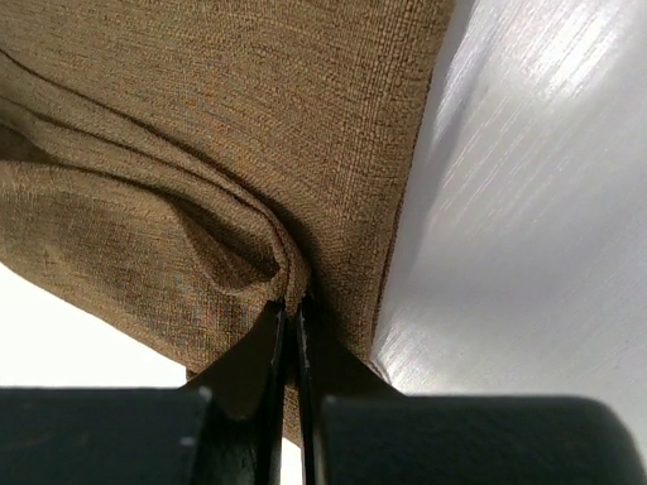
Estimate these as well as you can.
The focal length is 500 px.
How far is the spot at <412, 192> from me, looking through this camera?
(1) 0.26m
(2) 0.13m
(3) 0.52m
(2)
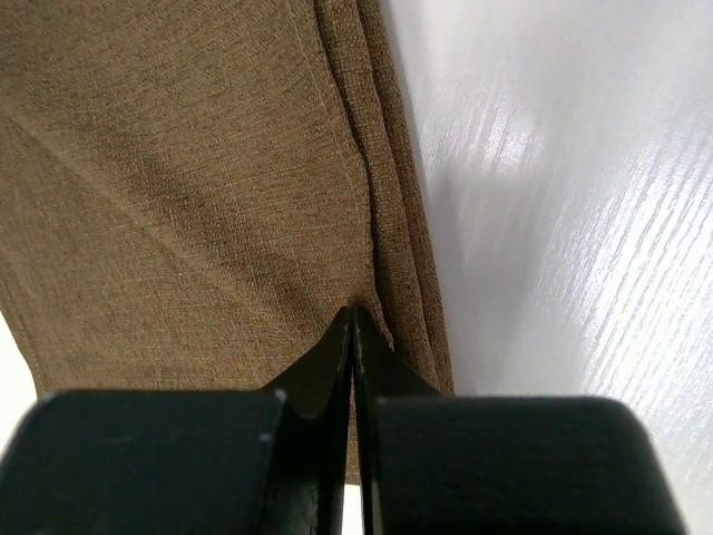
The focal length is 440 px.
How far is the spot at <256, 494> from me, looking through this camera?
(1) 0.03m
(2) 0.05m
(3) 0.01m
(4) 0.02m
(1)
